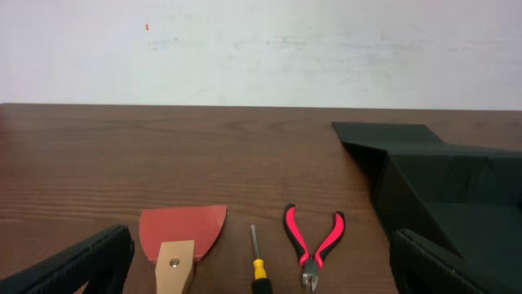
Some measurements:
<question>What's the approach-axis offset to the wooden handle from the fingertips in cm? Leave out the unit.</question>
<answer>10.9</answer>
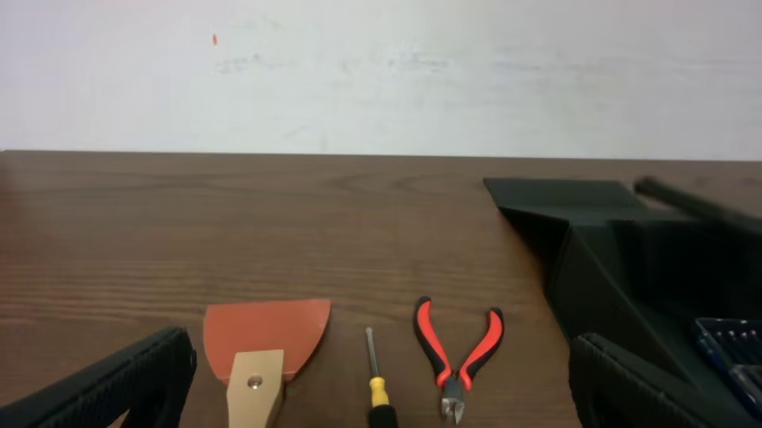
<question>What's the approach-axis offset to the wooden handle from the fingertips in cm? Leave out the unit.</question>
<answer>11.0</answer>
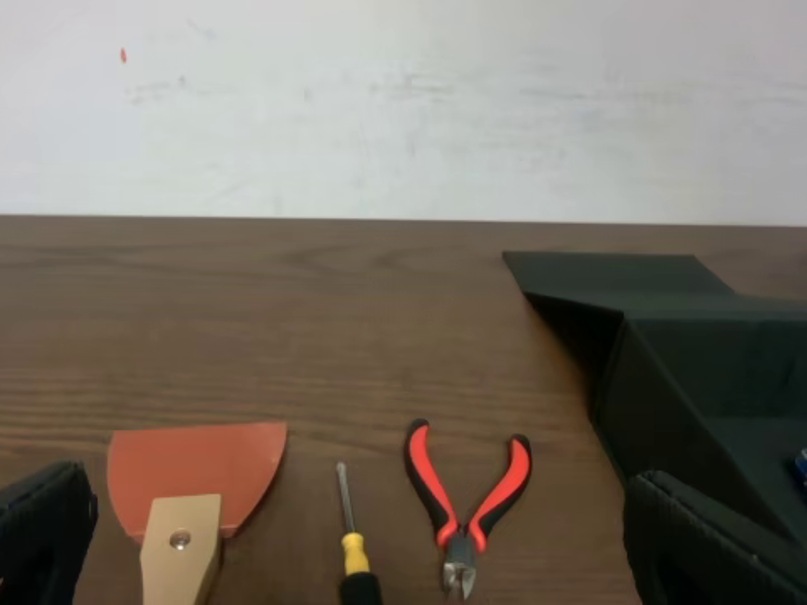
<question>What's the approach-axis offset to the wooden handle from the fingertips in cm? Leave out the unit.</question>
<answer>10.9</answer>
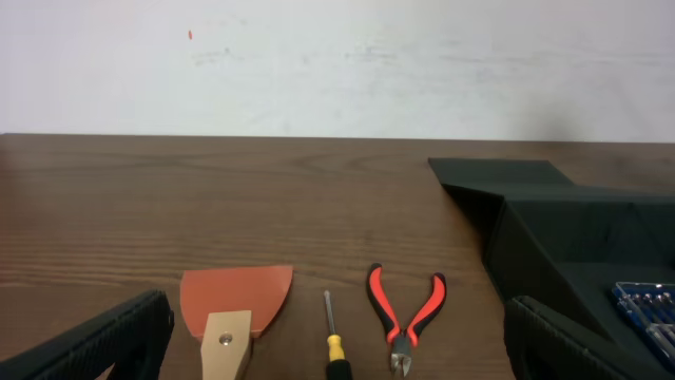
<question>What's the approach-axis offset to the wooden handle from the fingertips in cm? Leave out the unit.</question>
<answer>10.9</answer>
